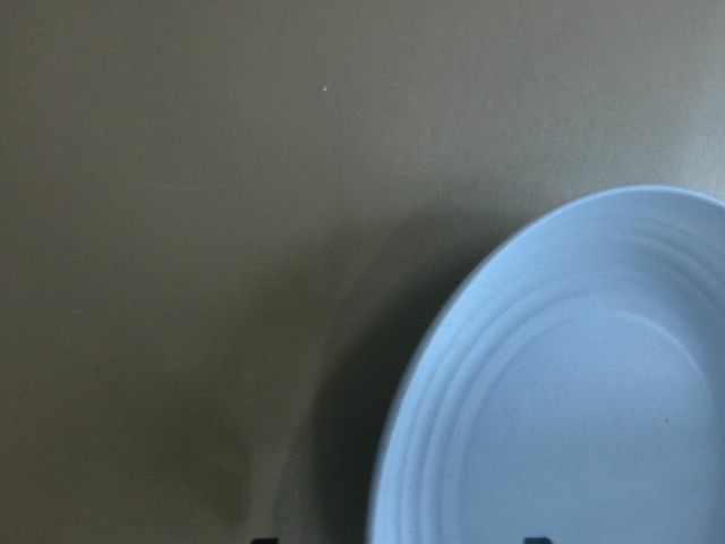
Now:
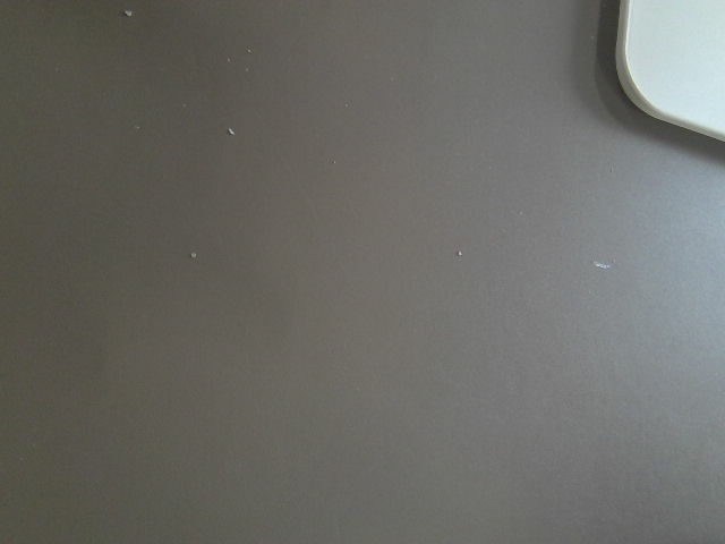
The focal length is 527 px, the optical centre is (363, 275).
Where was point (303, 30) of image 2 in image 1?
out of view
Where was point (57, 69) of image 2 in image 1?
out of view
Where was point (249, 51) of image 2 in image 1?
out of view
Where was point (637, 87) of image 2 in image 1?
out of view
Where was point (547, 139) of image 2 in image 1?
out of view
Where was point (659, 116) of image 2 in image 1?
out of view
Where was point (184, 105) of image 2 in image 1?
out of view
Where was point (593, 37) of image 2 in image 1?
out of view
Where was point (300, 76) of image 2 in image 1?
out of view
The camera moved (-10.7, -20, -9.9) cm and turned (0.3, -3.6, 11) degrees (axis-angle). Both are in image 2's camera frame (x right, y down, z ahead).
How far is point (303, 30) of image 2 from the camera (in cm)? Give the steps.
Match in image 1: out of view, so can't triangulate
Depth by eye ~ 26.5 cm
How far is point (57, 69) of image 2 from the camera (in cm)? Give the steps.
Match in image 1: out of view, so can't triangulate
Depth by eye ~ 23.0 cm
